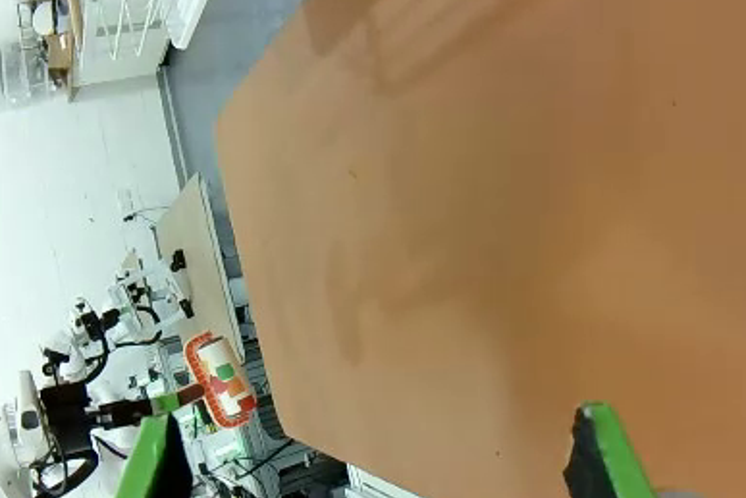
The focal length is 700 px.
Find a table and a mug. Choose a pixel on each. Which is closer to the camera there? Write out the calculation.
Table: pixel (639, 130), depth ≈ 39.6 cm
Mug: pixel (216, 377), depth ≈ 91.5 cm
Depths: 39.6 < 91.5
Answer: table
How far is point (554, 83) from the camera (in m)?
0.453
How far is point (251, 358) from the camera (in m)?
2.233
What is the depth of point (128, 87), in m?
5.143
